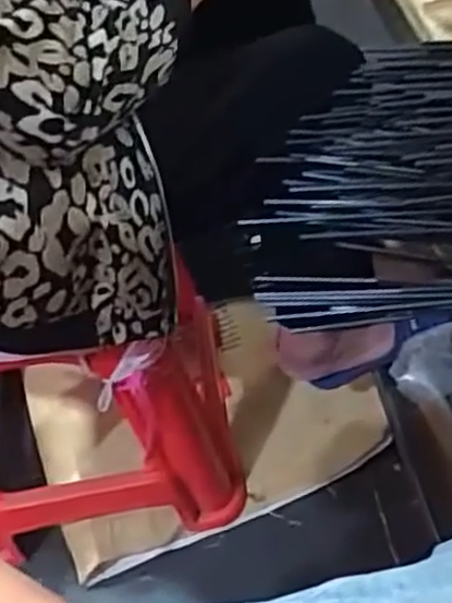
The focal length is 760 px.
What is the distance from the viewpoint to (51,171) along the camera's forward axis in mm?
613

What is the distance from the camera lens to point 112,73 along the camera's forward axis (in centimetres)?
56.6

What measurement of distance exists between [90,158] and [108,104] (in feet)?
0.22

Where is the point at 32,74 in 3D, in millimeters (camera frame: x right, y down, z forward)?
(-132, -156, 528)

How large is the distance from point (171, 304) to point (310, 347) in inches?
10.26

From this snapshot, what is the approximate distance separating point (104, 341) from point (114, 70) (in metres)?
0.28

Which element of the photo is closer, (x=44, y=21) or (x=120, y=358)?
(x=44, y=21)

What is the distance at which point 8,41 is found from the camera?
507 millimetres

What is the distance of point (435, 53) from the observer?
0.41 metres

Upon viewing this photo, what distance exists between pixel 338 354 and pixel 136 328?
332 mm

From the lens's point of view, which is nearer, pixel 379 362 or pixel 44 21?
pixel 44 21

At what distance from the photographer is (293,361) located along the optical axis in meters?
0.97

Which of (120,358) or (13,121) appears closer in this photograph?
(13,121)

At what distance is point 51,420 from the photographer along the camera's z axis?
121.0 centimetres

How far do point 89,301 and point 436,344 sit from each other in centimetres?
43.6

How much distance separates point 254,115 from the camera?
0.72 m

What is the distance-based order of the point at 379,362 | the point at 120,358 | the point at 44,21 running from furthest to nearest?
the point at 379,362 > the point at 120,358 > the point at 44,21

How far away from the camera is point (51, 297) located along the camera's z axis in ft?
2.23

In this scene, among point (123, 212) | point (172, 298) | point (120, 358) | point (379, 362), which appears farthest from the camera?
point (379, 362)

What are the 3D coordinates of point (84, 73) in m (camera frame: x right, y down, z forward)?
(-0.100, -0.162, 0.544)

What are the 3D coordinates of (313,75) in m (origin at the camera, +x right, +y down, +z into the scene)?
(0.081, -0.211, 0.700)

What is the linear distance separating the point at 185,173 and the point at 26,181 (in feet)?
0.57

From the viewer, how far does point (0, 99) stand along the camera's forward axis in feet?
1.73
